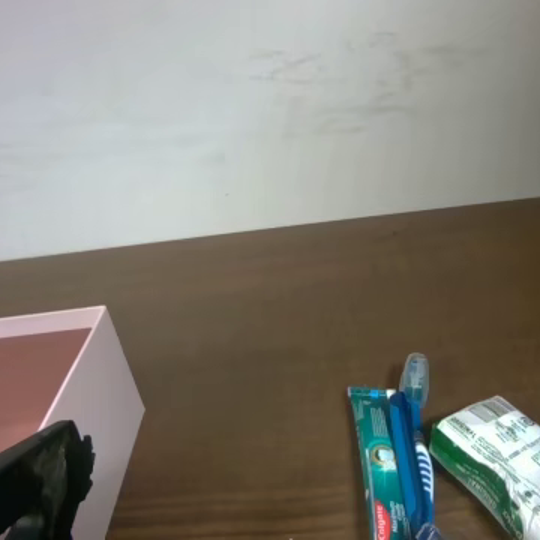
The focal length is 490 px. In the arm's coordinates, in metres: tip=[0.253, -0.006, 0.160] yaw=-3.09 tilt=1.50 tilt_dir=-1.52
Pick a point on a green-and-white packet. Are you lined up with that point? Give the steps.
Green-and-white packet: pixel (522, 473)
Going straight down, the gripper lands: below the image
Gap right in the image ~ 0.091 m
Gap up in the image ~ 0.099 m
Image right, in the arm's axes = (cos(yaw), sin(yaw)) = (cos(-3.09), sin(-3.09)) = (-0.999, -0.052)
Image up, in the arm's axes = (-sin(yaw), cos(yaw)) = (0.052, -0.999)
Move = gap right * image right + gap up * image up = 0.091 * (-0.999, -0.052) + 0.099 * (0.052, -0.999) = (-0.086, -0.104) m
Goal = tip + move = (0.253, -0.006) + (-0.086, -0.104) = (0.167, -0.110) m
Distance to move = sqrt((-0.086)**2 + (-0.104)**2) = 0.135 m
Lined up (within 0.02 m)? 0.135 >= 0.02, so no
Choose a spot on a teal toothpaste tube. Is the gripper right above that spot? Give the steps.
Teal toothpaste tube: pixel (369, 398)
Going straight down, the gripper lands: below the image
Gap right in the image ~ 0.020 m
Gap up in the image ~ 0.181 m
Image right, in the arm's axes = (cos(yaw), sin(yaw)) = (cos(-3.09), sin(-3.09)) = (-0.999, -0.052)
Image up, in the arm's axes = (-sin(yaw), cos(yaw)) = (0.052, -0.999)
Move = gap right * image right + gap up * image up = 0.020 * (-0.999, -0.052) + 0.181 * (0.052, -0.999) = (-0.011, -0.182) m
Goal = tip + move = (0.253, -0.006) + (-0.011, -0.182) = (0.242, -0.188) m
Distance to move = sqrt((-0.011)**2 + (-0.182)**2) = 0.182 m
Lined up (within 0.02 m)? 0.182 >= 0.02, so no
